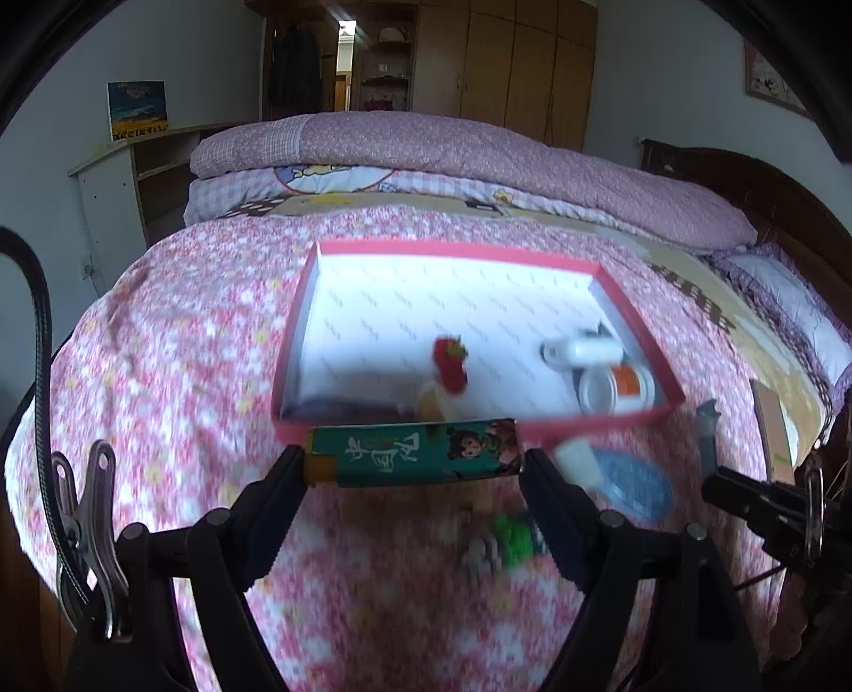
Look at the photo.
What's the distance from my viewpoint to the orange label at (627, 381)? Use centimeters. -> Depth: 17.4 cm.
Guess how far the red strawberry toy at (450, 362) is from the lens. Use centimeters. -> Its depth is about 21.0 cm.
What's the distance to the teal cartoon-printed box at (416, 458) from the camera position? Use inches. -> Maybe 4.2 in.
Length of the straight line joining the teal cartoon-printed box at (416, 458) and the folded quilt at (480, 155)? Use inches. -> About 29.4 in apart.
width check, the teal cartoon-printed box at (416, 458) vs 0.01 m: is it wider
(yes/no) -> yes
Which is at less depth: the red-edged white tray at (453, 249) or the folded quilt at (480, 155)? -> The red-edged white tray, it seems.
